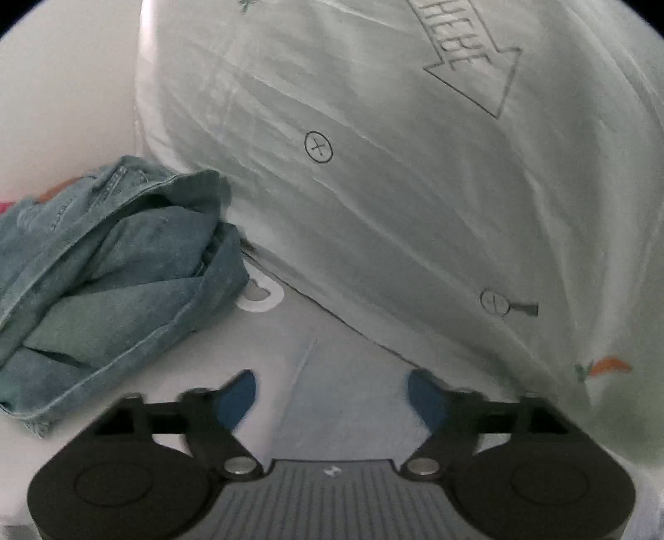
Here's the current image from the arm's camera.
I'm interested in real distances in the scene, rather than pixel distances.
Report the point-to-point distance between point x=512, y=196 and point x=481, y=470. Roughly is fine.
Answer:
7 inches
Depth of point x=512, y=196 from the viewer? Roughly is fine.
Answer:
7 inches
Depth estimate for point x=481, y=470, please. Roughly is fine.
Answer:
2 inches
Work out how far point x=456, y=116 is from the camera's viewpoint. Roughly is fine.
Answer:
6 inches
